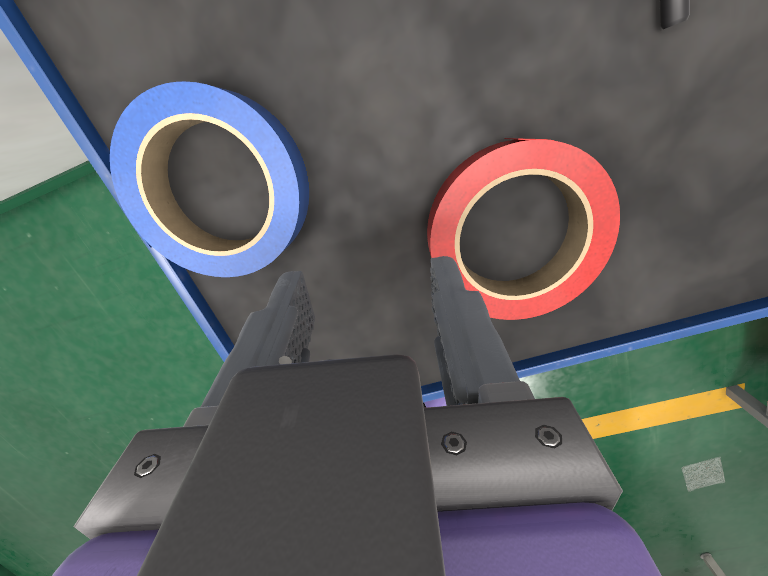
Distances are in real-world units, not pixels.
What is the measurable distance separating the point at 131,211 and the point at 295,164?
10.8 cm

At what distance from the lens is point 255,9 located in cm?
18.5

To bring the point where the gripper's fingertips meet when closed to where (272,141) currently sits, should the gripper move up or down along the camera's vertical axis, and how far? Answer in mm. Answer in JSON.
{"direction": "up", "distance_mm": 83}

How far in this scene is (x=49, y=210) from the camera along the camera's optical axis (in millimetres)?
1231

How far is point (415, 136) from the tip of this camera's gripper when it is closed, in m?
0.109

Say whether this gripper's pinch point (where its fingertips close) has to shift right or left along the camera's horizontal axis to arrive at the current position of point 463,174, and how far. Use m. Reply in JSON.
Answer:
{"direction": "right", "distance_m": 0.052}

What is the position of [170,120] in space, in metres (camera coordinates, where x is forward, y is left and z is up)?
(0.187, 0.118, 0.093)

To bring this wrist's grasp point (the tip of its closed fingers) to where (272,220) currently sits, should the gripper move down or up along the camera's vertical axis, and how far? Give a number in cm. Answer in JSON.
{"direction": "up", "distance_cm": 4.2}

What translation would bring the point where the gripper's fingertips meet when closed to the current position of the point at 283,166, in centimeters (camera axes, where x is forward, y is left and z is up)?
(3.6, 5.1, 7.1)

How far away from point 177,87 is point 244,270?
106 millimetres

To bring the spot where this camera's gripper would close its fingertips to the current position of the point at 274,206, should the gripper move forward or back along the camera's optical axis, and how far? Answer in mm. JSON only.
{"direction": "forward", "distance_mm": 46}

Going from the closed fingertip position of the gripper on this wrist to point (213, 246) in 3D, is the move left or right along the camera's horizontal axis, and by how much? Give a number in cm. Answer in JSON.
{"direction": "left", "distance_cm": 10.7}

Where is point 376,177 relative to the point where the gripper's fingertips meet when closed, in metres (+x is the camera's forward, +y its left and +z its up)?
(0.061, -0.002, 0.072)

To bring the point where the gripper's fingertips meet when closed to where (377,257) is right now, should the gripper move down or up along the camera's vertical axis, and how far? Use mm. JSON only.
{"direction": "up", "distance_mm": 23}

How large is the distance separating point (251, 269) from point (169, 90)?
0.347ft

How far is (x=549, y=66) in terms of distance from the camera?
7.50 inches

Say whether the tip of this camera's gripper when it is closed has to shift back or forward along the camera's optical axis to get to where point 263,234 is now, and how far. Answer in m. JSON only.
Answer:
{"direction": "forward", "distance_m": 0.054}

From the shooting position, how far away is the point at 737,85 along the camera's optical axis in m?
0.191

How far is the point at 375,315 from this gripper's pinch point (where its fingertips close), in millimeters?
105

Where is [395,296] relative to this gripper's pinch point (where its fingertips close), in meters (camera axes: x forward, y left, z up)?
(0.095, -0.015, -0.006)
